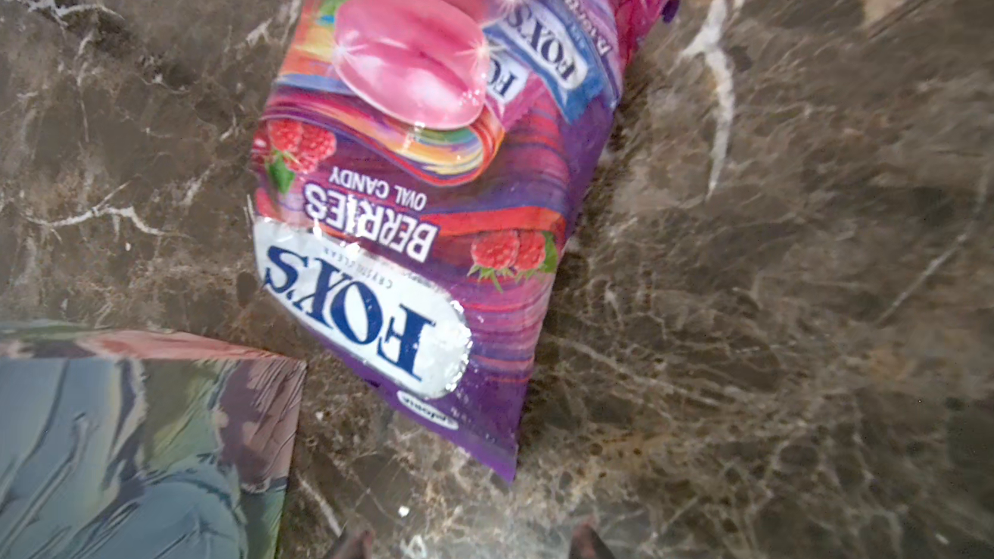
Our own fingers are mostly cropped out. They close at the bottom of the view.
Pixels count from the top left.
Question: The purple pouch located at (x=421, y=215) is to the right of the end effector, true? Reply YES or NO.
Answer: NO.

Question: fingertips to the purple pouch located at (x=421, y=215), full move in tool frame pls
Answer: 1.4 centimetres left, 6.1 centimetres up, 5.7 centimetres forward.

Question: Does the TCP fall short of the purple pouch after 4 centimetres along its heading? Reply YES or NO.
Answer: YES.

